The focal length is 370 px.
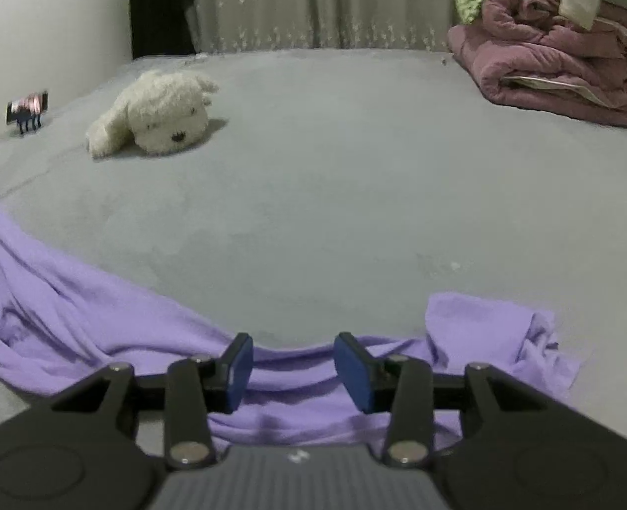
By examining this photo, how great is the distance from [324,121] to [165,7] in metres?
2.438

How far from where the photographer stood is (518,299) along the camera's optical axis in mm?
257

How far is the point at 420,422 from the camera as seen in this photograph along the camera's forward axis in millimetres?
65

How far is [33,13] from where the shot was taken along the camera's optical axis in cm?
126.8

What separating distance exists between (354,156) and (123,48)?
2.582 m

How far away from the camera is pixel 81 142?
0.637 meters

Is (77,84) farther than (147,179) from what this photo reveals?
Yes

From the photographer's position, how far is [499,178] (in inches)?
16.14

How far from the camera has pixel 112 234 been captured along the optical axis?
0.360m

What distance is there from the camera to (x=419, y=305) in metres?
0.262

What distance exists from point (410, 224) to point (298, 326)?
0.506ft

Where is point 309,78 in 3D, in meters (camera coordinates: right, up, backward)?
(-0.006, 0.439, -0.855)

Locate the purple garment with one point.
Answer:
(102, 326)

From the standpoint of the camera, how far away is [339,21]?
81.25 inches

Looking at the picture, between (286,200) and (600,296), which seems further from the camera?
(286,200)

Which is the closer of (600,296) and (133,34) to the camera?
(600,296)

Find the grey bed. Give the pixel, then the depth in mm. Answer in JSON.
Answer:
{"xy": [340, 192], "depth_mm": 397}

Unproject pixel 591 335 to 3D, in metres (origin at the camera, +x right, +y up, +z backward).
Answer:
(0.212, -0.061, -0.219)

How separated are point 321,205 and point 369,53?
40.82 inches
